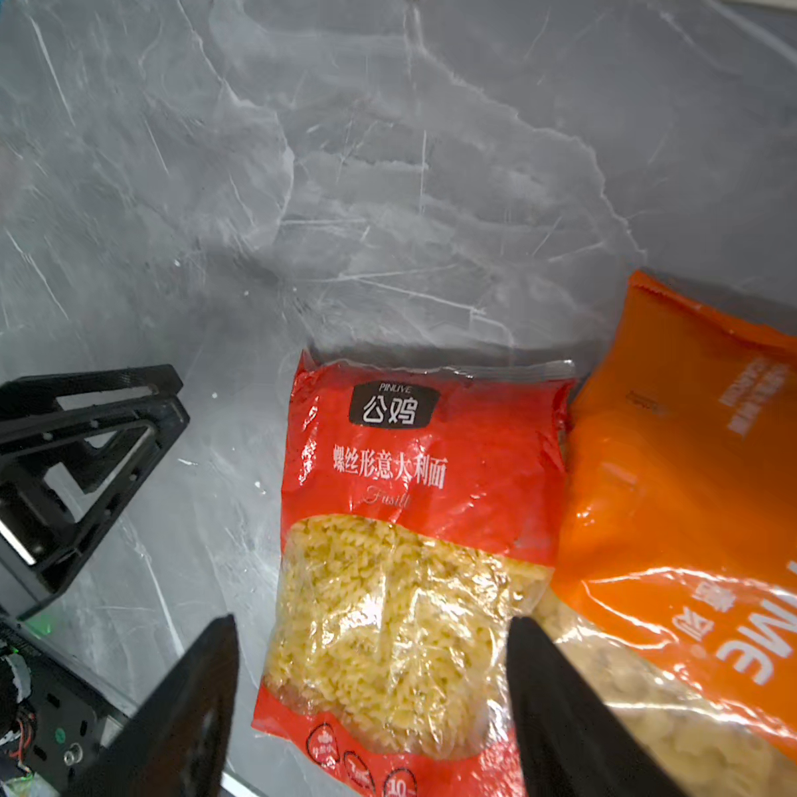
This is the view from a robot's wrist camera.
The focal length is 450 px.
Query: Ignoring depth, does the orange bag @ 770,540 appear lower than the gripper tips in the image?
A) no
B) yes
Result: A
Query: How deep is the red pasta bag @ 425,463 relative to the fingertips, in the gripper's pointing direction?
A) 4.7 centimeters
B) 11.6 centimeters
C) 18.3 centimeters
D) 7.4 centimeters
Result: B
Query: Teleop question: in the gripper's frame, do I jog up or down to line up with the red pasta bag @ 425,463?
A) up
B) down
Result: B
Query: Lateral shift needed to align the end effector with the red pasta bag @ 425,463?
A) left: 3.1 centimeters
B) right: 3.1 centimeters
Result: B
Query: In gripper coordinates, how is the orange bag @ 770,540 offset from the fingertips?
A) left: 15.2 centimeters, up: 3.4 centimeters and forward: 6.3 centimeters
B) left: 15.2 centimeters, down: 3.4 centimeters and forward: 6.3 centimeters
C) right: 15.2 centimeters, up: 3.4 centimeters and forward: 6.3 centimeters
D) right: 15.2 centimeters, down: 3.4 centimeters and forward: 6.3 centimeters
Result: D
